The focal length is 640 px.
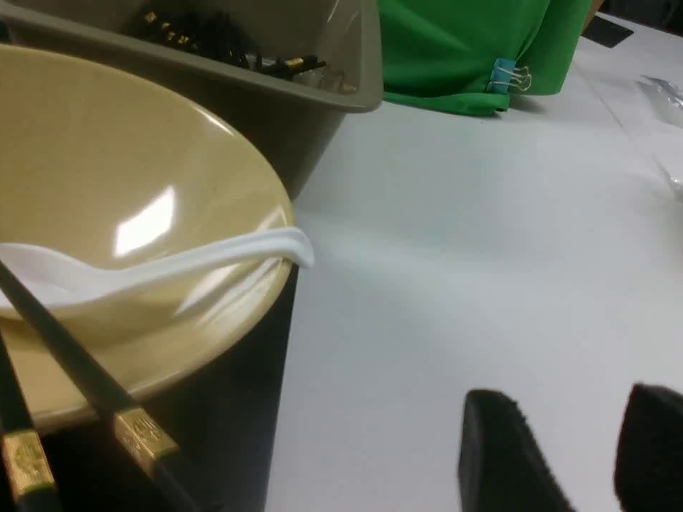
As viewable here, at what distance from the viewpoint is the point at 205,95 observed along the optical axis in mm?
367

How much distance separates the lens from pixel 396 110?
0.631 meters

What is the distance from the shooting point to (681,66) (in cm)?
109.9

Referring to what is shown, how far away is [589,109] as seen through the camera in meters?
0.783

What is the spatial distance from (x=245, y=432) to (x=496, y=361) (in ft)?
0.547

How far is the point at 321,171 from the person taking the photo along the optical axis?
1.614 ft

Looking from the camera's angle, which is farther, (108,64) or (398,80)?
(398,80)

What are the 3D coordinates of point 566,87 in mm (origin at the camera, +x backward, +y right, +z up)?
(-833, 287, 215)

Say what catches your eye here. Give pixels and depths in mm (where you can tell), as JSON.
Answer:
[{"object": "white spoon", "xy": [150, 270]}, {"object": "yellow bowl", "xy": [43, 127], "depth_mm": 321}]

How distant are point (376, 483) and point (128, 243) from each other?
0.166 meters

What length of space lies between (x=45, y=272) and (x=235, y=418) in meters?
0.107

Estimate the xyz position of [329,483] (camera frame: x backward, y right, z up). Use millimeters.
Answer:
(-274, -5, -97)

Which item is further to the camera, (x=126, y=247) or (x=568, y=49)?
(x=568, y=49)

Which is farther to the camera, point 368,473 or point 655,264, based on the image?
point 655,264

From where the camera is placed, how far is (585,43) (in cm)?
105.3

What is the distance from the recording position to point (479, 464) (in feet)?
0.296

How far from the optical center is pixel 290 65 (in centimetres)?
53.7

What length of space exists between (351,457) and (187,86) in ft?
0.716
